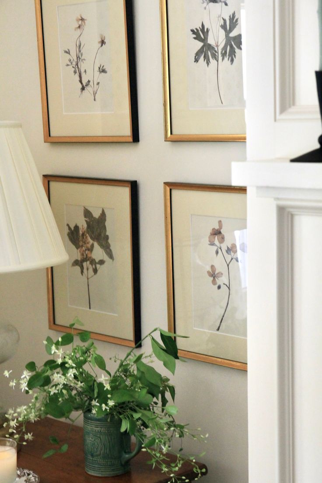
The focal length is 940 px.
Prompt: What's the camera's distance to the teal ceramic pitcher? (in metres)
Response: Around 1.97 m.

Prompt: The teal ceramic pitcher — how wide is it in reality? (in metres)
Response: The teal ceramic pitcher: about 0.12 m.

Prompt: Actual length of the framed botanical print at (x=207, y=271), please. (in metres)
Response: 0.38 m end to end.

